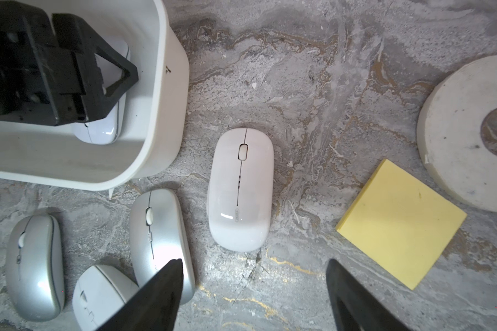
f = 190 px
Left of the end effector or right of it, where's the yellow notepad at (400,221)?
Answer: right
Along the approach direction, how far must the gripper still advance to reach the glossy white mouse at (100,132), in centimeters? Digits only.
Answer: 13.1
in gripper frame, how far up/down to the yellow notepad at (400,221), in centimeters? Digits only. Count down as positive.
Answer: 2.7
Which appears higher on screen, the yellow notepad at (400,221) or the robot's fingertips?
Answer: the yellow notepad at (400,221)
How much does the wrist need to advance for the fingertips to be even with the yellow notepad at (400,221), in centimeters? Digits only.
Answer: 6.3
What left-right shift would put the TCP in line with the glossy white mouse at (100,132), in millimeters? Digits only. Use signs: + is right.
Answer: -170
